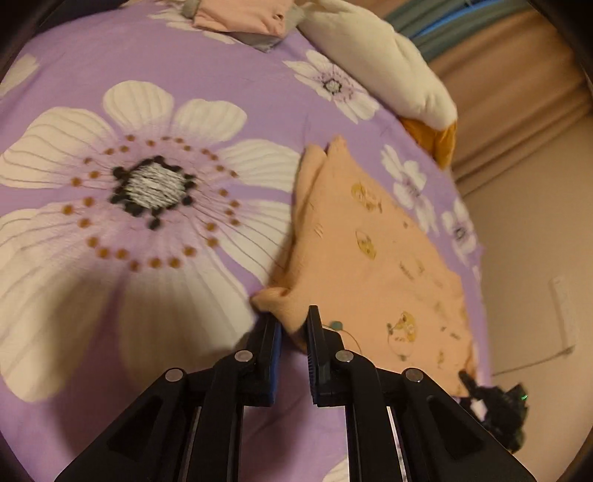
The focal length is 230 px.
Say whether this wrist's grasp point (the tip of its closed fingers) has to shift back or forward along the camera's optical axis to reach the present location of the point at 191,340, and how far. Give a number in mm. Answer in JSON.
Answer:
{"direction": "back", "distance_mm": 29}

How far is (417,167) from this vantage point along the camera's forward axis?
1.644 feet

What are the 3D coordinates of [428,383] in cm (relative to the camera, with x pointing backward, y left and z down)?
(-6.2, -4.8, 4.7)

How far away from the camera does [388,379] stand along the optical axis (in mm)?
71

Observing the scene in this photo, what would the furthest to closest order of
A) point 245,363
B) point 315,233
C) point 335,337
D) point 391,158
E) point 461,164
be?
point 461,164
point 391,158
point 315,233
point 335,337
point 245,363

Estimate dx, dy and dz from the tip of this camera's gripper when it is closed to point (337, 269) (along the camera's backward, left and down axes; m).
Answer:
(-0.044, -0.032, -0.021)

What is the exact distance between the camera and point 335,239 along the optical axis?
0.620 feet

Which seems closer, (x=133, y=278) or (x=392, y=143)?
(x=133, y=278)

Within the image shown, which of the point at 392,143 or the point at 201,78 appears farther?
the point at 392,143

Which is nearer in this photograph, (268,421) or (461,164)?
(268,421)

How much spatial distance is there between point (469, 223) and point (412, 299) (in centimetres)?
60.4

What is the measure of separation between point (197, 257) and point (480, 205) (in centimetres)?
166.4

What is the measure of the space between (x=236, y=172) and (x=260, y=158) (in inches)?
1.32

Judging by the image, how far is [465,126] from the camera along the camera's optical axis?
3.030ft

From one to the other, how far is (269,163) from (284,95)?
17.5 centimetres

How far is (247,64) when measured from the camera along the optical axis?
10.27 inches

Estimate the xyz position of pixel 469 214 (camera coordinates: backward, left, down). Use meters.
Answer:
(-1.190, -1.157, -0.257)

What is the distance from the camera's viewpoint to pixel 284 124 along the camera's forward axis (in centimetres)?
24.2

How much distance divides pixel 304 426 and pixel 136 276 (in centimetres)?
13.6

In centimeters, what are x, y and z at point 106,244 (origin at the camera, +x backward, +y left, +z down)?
(-9.0, 10.0, -0.4)

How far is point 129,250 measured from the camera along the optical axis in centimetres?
9.8

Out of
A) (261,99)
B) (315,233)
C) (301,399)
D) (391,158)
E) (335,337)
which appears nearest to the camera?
(335,337)

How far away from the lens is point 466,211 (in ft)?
1.95

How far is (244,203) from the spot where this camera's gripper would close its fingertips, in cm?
8.4

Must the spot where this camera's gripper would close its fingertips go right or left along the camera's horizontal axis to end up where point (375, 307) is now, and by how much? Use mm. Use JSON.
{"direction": "right", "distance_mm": 72}

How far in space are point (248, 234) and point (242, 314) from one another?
0.173 feet

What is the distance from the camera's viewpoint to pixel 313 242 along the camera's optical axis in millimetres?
168
